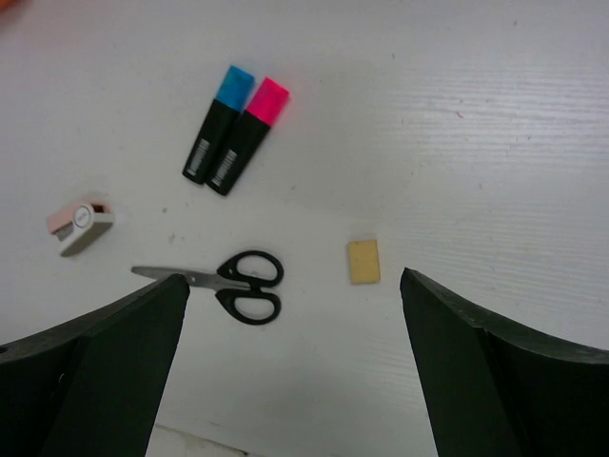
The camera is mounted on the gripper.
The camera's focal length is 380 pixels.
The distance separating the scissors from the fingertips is 19.3 cm.
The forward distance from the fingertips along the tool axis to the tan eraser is 8.8 cm.
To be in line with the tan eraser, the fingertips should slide 5.0 cm right.
